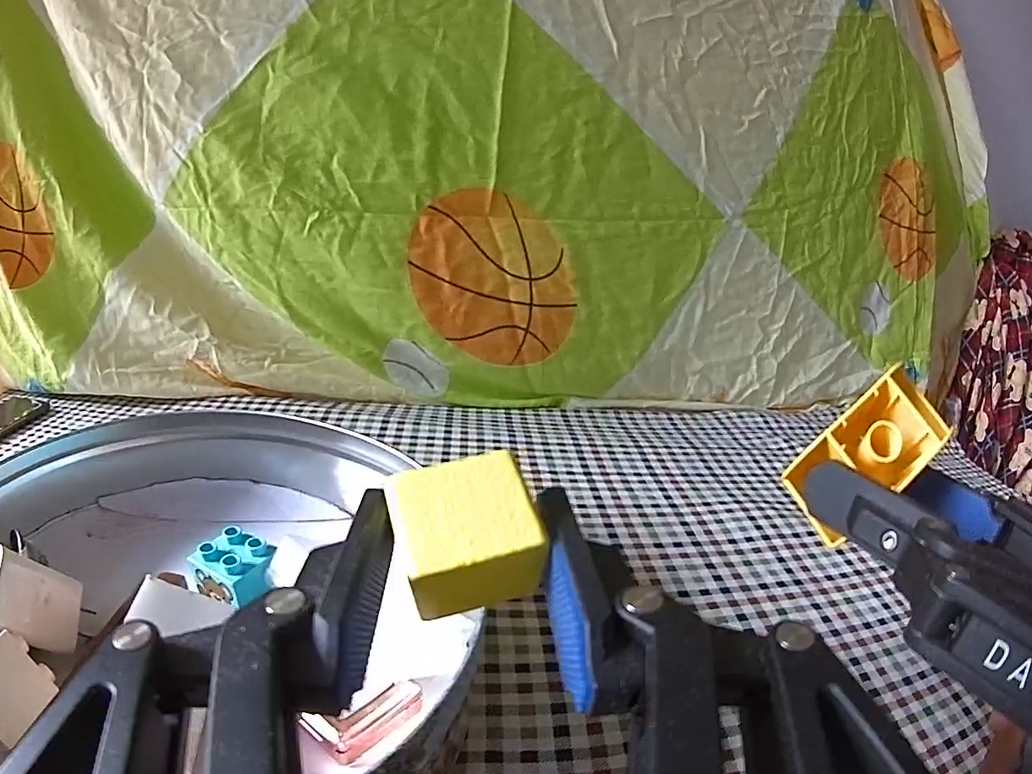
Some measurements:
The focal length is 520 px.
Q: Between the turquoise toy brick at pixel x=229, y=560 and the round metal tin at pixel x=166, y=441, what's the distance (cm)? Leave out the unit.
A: 13.2
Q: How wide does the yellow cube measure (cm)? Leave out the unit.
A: 2.8
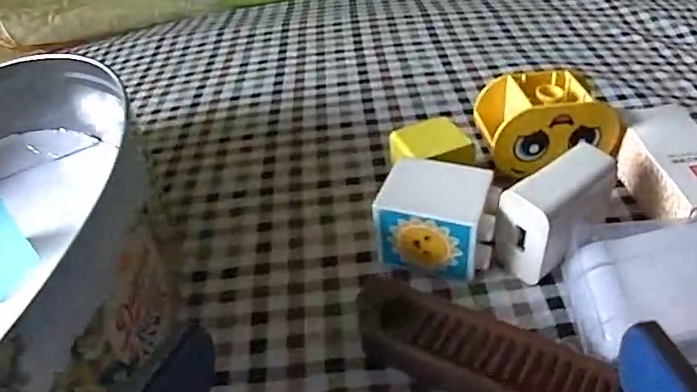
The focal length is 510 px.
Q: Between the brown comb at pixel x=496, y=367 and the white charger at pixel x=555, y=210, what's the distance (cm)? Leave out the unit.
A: 5.7
